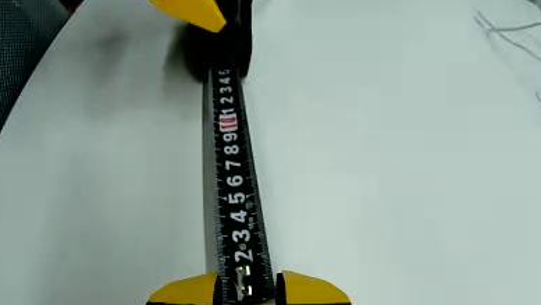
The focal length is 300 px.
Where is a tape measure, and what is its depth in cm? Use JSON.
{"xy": [235, 208], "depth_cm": 13.0}
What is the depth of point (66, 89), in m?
0.21
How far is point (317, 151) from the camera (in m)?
0.18
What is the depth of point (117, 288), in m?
0.12
